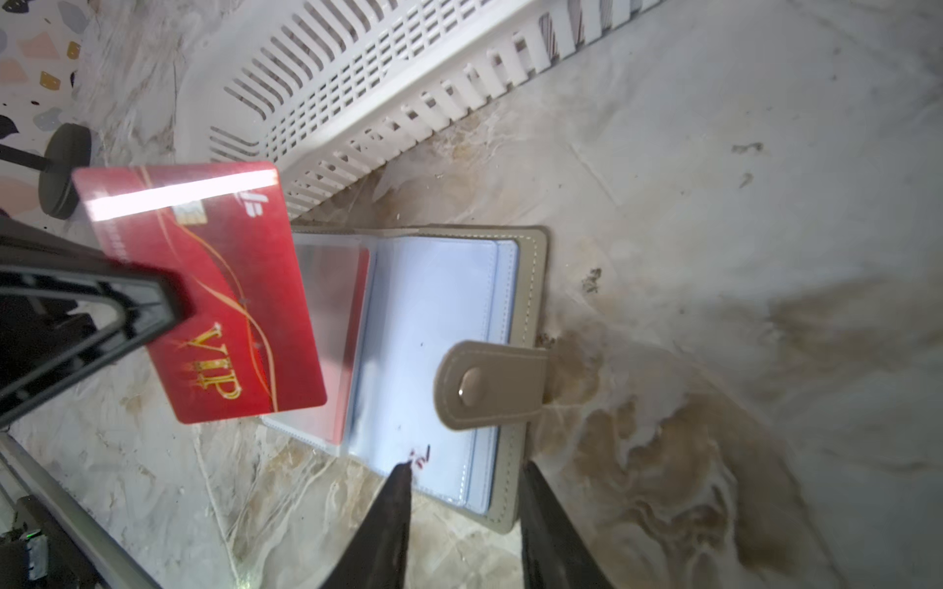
> Based on this wrist cam shot, is the card holder @ [438, 286] left of where the TCP is now? Yes or no?
Yes.
> What forward advance puts the fingertips level with the card holder @ [438, 286]? In millimetres, please.
65 mm.
